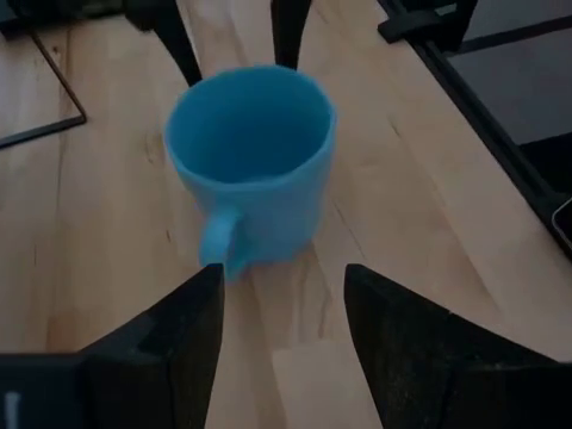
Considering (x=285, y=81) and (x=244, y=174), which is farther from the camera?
(x=244, y=174)

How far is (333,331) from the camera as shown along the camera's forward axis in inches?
9.16

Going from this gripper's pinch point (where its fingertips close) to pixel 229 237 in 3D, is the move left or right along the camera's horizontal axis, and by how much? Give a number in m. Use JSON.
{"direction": "left", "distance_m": 0.029}

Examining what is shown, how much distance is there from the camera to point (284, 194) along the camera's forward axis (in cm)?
18.7

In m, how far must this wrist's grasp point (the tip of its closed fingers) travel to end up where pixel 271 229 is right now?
0.102

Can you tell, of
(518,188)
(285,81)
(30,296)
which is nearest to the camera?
(285,81)

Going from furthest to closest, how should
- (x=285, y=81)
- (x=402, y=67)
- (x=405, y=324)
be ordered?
(x=402, y=67) → (x=285, y=81) → (x=405, y=324)

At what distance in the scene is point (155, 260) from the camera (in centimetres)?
26.2

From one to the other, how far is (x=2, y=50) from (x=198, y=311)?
490mm

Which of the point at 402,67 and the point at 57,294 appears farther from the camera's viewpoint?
the point at 402,67

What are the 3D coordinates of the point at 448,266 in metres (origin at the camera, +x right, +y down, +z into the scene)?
(0.103, 0.033, 0.253)

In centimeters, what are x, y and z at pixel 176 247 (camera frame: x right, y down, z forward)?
(-7.7, 2.3, 26.7)

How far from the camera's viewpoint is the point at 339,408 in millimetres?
210

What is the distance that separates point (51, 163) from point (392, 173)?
28.0 centimetres

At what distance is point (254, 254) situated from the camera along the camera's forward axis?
23.0 centimetres

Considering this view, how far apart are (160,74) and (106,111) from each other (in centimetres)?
6.5

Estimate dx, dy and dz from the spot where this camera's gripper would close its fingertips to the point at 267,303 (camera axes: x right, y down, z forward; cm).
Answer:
(-1.4, 3.6, 13.4)

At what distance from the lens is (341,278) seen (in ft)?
0.824

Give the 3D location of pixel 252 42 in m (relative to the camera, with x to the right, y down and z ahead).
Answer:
(-0.035, -0.175, 0.392)

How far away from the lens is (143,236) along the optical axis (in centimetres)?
27.3

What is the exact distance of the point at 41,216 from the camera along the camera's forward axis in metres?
0.285

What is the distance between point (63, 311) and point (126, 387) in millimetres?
245

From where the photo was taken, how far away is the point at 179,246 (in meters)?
0.268

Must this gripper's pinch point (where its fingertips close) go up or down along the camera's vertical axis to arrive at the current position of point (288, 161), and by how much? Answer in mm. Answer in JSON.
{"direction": "up", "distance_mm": 55}

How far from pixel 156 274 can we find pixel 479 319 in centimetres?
20.4

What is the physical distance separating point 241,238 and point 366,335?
0.120 meters
